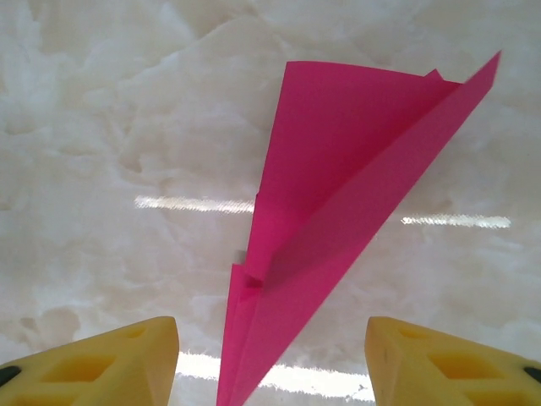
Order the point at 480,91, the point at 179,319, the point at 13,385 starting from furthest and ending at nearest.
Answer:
the point at 179,319, the point at 480,91, the point at 13,385

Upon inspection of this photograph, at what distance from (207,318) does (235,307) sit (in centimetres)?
1.7

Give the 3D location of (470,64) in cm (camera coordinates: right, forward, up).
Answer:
(8.9, 14.7, 6.3)

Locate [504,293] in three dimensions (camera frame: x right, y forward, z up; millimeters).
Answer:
(108, 153, -40)

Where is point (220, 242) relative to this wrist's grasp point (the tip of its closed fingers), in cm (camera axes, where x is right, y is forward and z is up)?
(-2.7, 7.8, 1.7)

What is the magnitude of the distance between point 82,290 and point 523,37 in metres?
0.251

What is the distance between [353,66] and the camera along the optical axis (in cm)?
15.4

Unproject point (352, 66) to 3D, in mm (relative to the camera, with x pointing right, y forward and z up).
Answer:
(38, 154, 65)

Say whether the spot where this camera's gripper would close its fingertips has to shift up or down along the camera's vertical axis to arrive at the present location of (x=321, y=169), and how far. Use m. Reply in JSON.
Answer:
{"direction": "up", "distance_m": 0.053}

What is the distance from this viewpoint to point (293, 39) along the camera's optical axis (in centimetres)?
15.8

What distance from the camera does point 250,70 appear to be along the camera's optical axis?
16.2 centimetres

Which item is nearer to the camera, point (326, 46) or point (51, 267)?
point (326, 46)

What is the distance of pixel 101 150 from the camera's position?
178 millimetres

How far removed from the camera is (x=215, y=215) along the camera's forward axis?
171mm

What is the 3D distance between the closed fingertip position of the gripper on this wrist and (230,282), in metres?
0.081

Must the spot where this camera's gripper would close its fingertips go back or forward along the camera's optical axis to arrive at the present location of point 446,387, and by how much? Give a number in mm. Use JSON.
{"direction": "back", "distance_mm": 37}

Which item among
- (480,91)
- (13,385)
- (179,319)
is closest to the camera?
(13,385)

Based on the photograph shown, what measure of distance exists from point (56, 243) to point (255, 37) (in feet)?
0.511

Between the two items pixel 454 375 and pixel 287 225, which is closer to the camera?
pixel 454 375

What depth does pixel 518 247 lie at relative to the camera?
0.150m

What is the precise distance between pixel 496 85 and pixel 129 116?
177 millimetres

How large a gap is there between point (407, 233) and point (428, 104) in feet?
0.195

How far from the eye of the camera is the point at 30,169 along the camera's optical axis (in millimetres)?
185

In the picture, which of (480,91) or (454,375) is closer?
(454,375)

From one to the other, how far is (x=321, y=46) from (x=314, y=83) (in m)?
0.017

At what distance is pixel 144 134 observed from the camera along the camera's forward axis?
17.3 centimetres

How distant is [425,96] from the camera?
0.490ft
